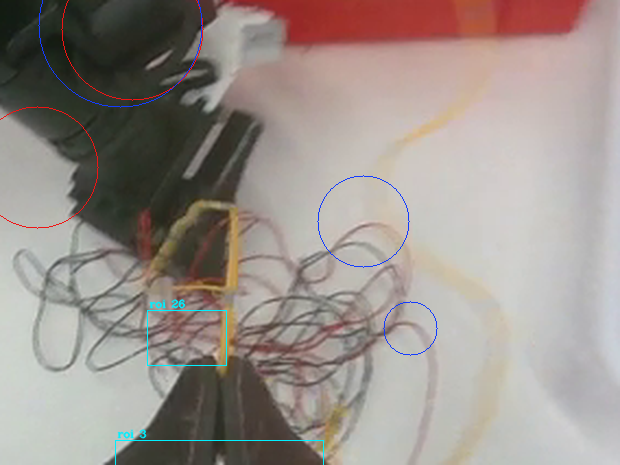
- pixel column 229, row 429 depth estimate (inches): 4
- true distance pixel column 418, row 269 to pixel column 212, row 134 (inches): 7
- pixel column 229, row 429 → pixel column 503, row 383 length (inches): 18
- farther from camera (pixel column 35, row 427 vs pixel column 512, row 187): pixel column 512, row 187
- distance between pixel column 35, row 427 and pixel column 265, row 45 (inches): 11
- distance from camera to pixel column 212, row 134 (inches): 19
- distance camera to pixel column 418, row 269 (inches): 23
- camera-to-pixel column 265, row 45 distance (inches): 20
